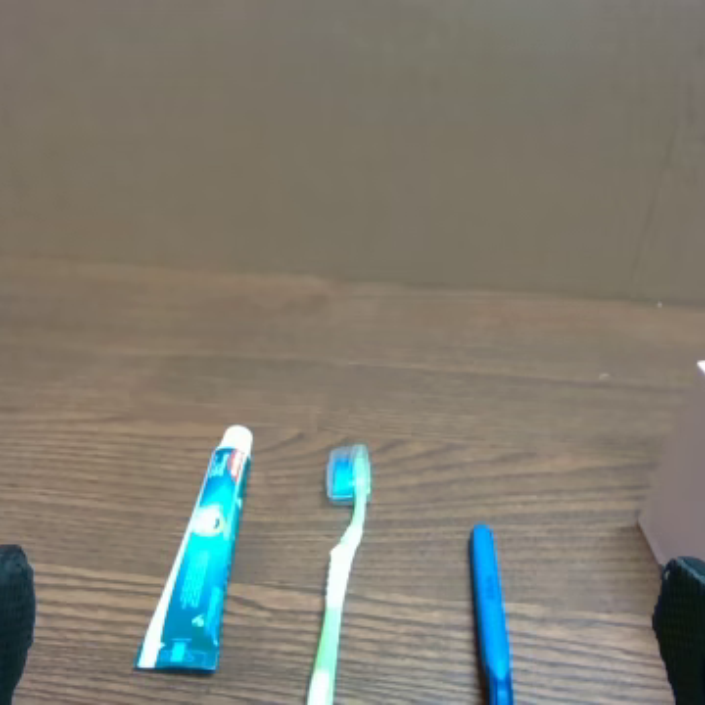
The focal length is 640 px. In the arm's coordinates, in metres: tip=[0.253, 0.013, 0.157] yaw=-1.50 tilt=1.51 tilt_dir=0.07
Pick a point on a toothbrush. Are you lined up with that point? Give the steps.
Toothbrush: at (351, 459)
Going straight down, the gripper lands: below the picture
Gap right in the picture: about 0.010 m
Gap up in the picture: about 0.234 m
Picture right, in the arm's axes = (cos(yaw), sin(yaw)) = (cos(-1.50), sin(-1.50)) = (0.071, -0.997)
Picture up, in the arm's axes = (-sin(yaw), cos(yaw)) = (0.997, 0.071)
Move = gap right * picture right + gap up * picture up = 0.010 * (0.071, -0.997) + 0.234 * (0.997, 0.071) = (0.234, 0.007) m
New position = tip + move = (0.253, 0.013) + (0.234, 0.007) = (0.487, 0.020) m
Distance to move = sqrt(0.234^2 + 0.007^2) = 0.234 m
Lined up (within 0.02 m)? 0.234 >= 0.02, so no
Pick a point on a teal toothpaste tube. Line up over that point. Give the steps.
Teal toothpaste tube: at (185, 627)
Going straight down, the gripper lands: below the picture
Gap right in the picture: about -0.060 m
Gap up in the picture: about 0.111 m
Picture right, in the arm's axes = (cos(yaw), sin(yaw)) = (cos(-1.50), sin(-1.50)) = (0.071, -0.997)
Picture up, in the arm's axes = (-sin(yaw), cos(yaw)) = (0.997, 0.071)
Move = gap right * picture right + gap up * picture up = -0.060 * (0.071, -0.997) + 0.111 * (0.997, 0.071) = (0.106, 0.068) m
New position = tip + move = (0.253, 0.013) + (0.106, 0.068) = (0.359, 0.081) m
Distance to move = sqrt(0.106^2 + 0.068^2) = 0.126 m
Lined up already (within 0.02 m)? 0.126 >= 0.02, so no
